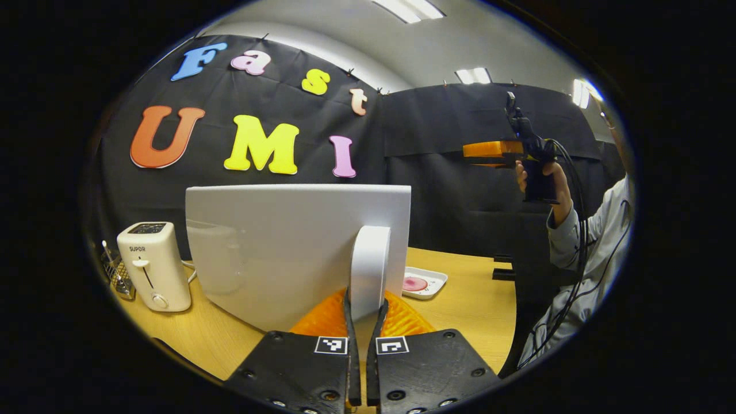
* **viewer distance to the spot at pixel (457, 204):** 39.2in
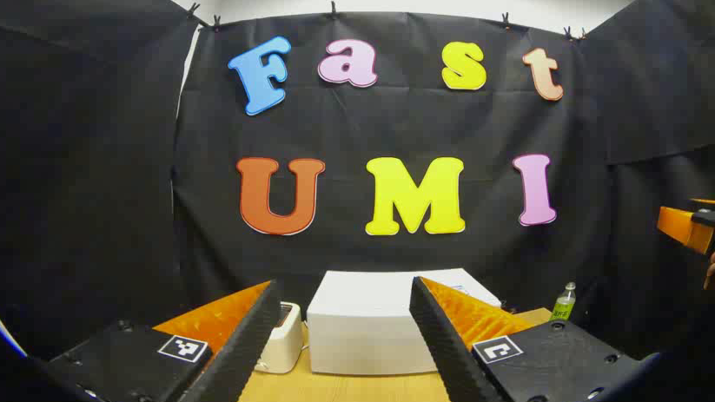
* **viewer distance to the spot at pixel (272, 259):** 34.6in
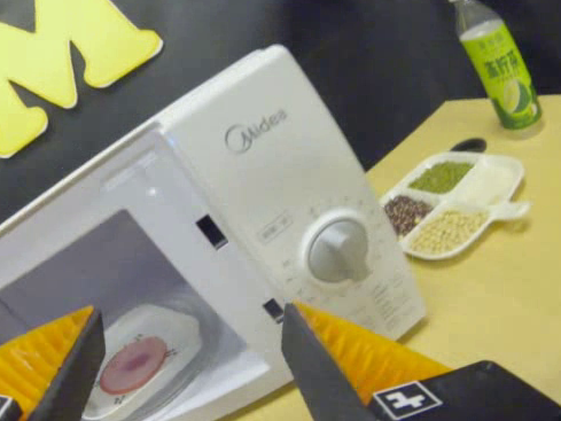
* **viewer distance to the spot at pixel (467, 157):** 15.8in
